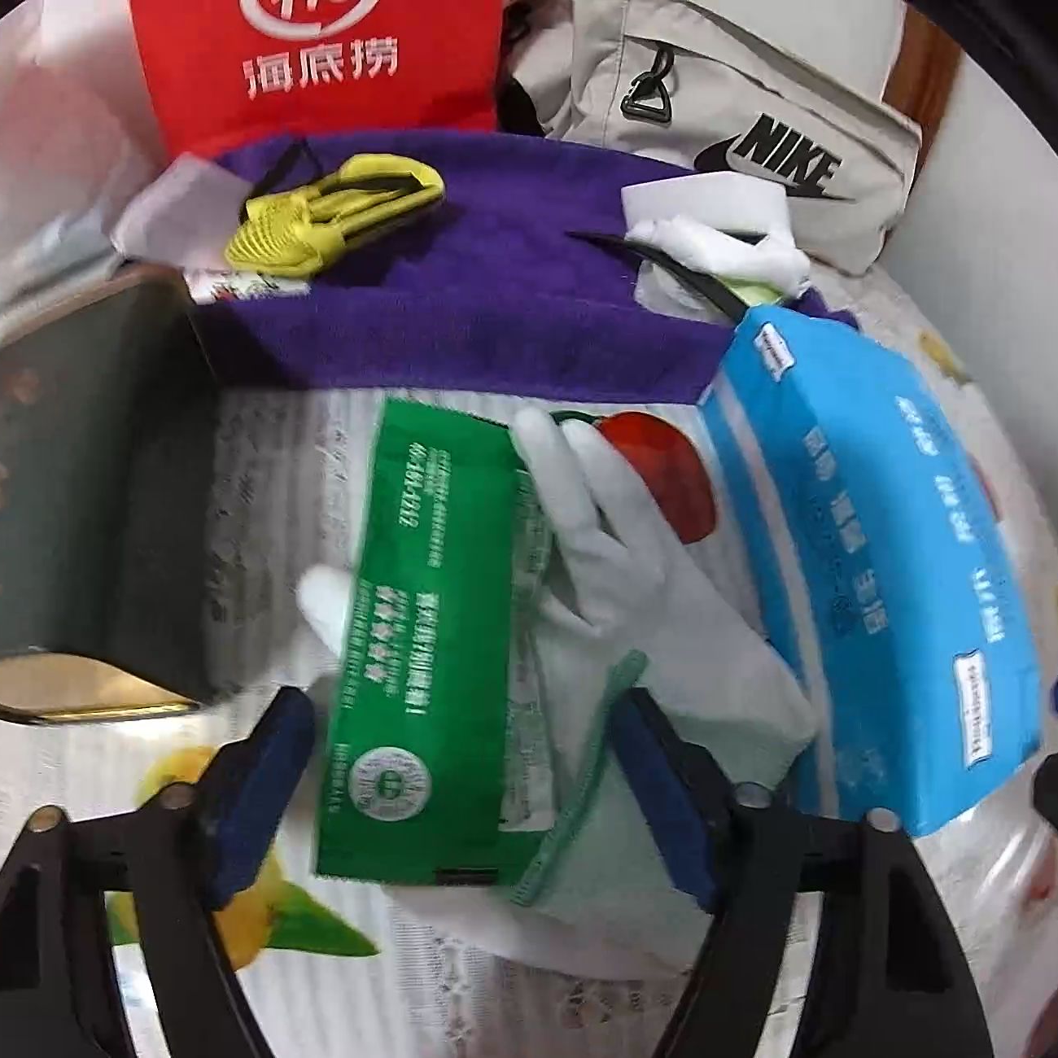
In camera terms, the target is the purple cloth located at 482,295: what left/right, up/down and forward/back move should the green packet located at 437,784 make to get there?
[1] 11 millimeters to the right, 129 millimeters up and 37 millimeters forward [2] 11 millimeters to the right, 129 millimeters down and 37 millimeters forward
1
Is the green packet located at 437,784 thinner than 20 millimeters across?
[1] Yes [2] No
2
